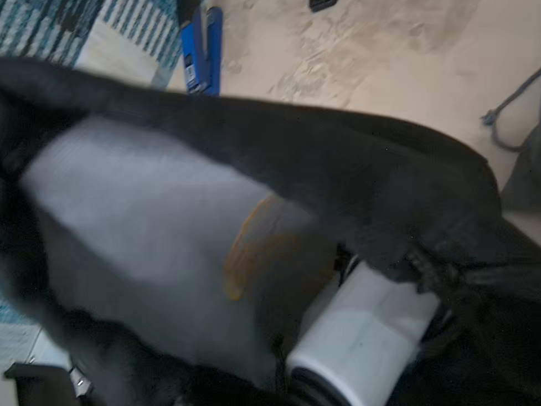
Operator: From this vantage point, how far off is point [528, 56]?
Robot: 11.3 inches
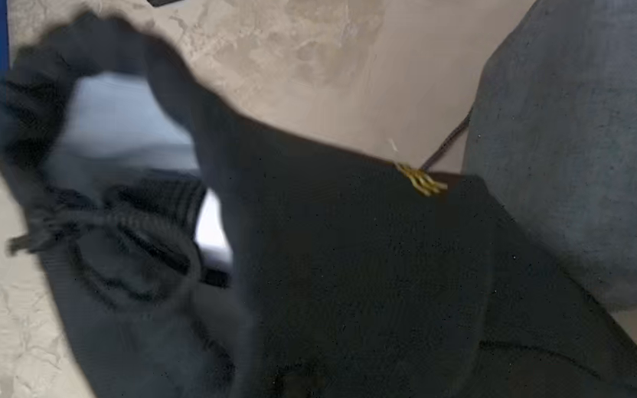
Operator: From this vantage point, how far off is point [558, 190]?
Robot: 7.8 inches
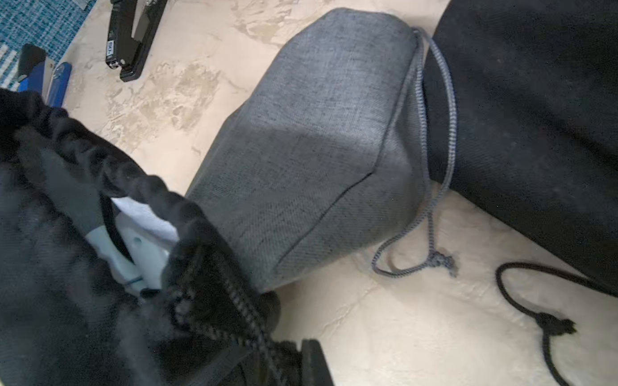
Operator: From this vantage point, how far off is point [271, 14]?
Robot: 14.0 inches
